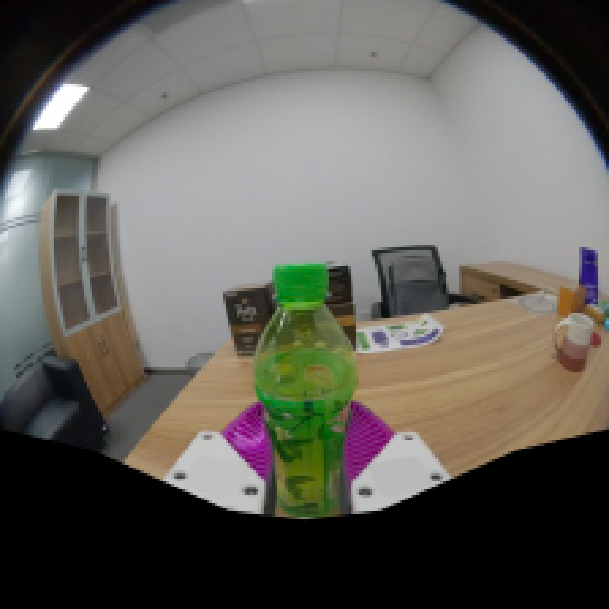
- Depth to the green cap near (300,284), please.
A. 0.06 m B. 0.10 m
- B.
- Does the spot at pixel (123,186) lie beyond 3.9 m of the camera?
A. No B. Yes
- A.
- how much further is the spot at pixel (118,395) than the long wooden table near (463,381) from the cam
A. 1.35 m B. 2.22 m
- A.
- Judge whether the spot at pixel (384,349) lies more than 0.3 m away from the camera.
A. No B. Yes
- B.
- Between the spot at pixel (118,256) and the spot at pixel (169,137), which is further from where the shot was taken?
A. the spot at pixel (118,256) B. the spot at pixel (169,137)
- A.
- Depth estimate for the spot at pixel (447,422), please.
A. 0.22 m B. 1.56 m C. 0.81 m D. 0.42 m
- A.
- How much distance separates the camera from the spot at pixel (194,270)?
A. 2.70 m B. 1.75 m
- B.
